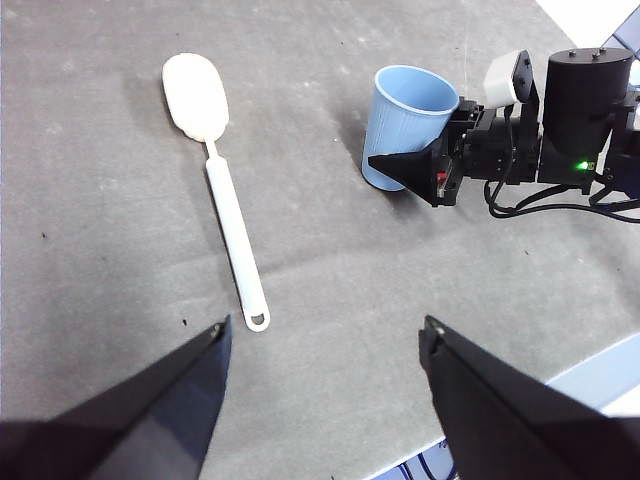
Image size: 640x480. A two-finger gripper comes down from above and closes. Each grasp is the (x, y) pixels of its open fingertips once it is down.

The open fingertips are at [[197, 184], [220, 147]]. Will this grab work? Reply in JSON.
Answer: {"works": false, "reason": "finger_hits_object"}

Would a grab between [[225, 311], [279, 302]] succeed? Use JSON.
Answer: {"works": false, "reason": "off_balance"}

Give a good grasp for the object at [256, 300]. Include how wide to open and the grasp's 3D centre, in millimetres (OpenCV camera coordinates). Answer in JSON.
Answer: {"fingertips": [[183, 173], [233, 157]], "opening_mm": 53, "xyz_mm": [-110, -71, 426]}

